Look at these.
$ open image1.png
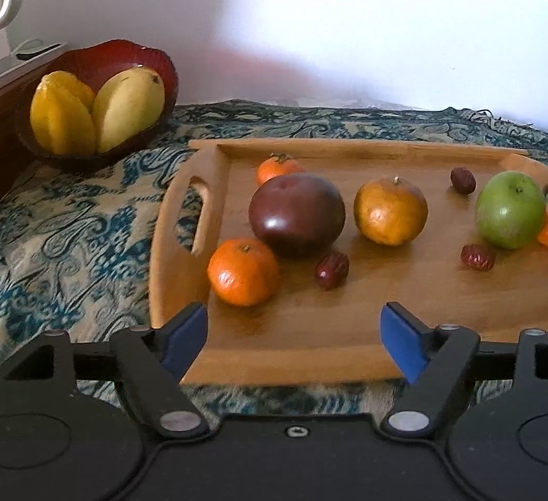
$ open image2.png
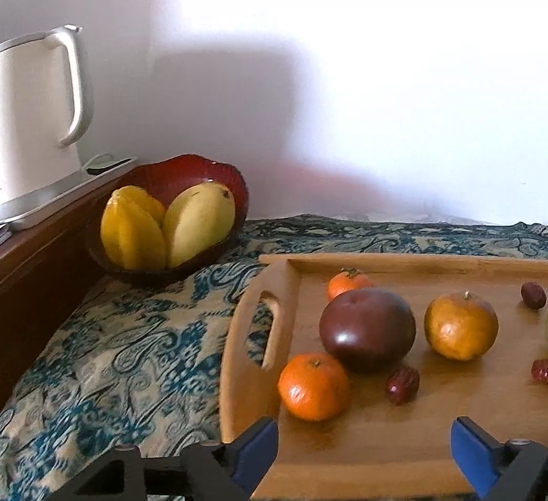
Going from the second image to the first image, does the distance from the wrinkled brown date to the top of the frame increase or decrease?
decrease
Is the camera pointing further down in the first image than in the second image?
yes
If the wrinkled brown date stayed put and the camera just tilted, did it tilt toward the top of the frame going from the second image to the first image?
no
